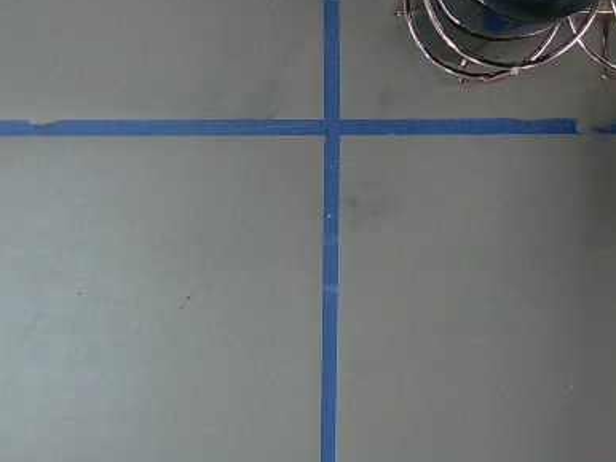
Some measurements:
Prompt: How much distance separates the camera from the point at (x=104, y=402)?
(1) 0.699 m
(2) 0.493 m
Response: 2

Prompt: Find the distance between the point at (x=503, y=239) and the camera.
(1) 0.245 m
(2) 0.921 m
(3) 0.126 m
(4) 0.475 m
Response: 4

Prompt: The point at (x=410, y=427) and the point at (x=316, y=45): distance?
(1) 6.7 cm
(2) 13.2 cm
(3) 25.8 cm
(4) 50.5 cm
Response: 3

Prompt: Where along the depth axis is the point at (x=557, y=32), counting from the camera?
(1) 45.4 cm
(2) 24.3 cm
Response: 1

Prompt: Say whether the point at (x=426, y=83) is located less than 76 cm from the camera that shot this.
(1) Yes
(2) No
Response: 1

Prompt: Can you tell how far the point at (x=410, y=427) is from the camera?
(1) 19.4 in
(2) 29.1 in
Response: 1

